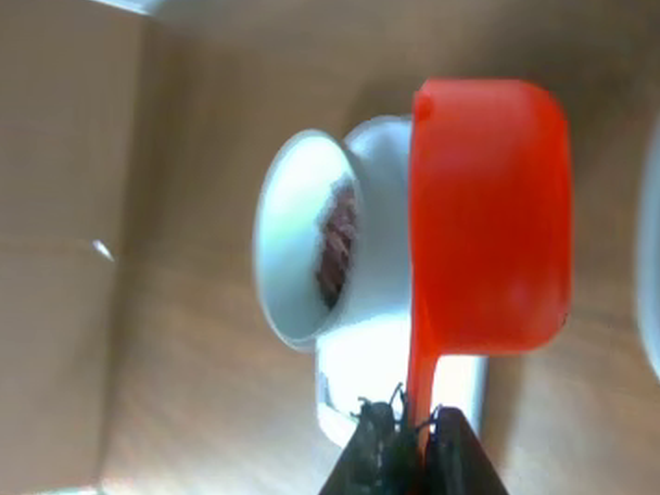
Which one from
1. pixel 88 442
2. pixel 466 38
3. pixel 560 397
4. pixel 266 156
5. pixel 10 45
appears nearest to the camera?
pixel 560 397

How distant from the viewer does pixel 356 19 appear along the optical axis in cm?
48.2

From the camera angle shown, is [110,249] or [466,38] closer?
[466,38]

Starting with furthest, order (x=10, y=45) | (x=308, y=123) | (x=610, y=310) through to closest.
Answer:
(x=10, y=45), (x=308, y=123), (x=610, y=310)

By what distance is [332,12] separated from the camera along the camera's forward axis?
0.516 m

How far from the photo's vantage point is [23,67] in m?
1.019

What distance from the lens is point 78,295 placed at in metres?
1.077

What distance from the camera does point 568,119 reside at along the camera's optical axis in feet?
0.962

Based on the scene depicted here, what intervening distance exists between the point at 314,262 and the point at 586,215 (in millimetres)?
183

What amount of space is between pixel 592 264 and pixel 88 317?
96.9 cm

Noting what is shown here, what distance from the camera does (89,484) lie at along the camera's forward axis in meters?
1.103

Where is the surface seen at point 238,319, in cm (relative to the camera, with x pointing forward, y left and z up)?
(63.7, 8.9, -7.2)

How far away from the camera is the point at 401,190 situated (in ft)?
1.095

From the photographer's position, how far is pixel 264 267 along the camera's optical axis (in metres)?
0.395

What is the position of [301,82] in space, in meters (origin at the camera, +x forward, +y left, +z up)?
(0.559, 0.024, 0.153)

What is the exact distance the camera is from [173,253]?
842 millimetres

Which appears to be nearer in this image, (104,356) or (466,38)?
(466,38)

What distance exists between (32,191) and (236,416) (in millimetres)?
616

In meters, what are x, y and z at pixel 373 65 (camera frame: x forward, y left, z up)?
(0.455, -0.034, 0.139)

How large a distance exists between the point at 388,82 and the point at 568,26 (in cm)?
16.3

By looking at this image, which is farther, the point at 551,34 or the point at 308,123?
the point at 308,123

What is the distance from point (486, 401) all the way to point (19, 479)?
0.958 metres

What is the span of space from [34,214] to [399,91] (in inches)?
31.67
